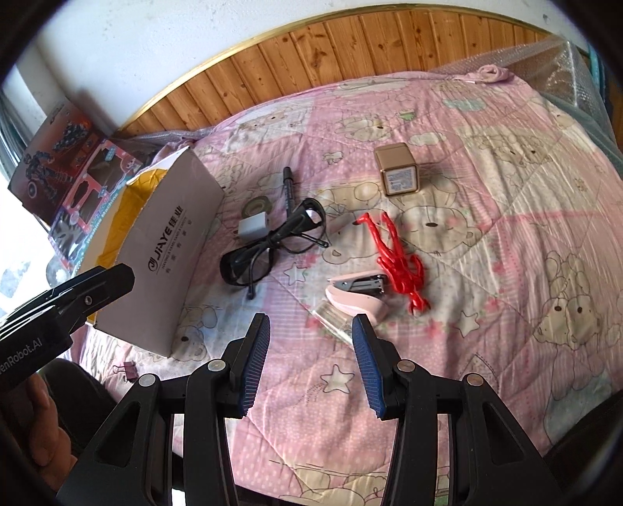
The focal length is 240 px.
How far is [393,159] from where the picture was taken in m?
0.25

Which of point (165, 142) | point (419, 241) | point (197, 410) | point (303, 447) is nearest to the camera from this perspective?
point (197, 410)

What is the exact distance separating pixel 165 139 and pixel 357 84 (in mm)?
684

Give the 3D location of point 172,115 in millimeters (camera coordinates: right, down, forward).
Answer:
(-473, -498, 629)

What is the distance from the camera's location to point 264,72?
1.705 feet

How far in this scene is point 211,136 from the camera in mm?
659

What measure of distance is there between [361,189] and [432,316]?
7.47 inches

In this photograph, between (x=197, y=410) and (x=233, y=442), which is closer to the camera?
(x=197, y=410)

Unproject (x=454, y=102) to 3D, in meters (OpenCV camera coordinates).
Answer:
(0.311, -0.330, 0.360)

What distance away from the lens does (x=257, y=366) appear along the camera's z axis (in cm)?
9.1

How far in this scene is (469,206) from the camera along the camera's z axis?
9.26 inches

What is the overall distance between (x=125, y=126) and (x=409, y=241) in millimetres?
1058

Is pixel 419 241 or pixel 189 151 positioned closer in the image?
pixel 419 241

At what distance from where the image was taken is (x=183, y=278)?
31.5 centimetres

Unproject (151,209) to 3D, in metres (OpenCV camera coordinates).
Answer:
(-0.207, -0.064, 0.263)

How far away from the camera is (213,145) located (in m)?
0.60

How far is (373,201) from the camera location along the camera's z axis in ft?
0.95

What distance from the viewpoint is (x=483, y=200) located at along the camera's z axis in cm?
23.1

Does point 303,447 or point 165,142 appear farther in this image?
point 165,142

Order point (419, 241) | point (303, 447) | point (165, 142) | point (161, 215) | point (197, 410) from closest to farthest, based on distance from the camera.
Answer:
1. point (197, 410)
2. point (303, 447)
3. point (419, 241)
4. point (161, 215)
5. point (165, 142)

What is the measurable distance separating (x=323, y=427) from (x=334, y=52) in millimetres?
744

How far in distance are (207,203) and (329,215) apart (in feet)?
0.70

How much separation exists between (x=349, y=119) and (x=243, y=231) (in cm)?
31.8
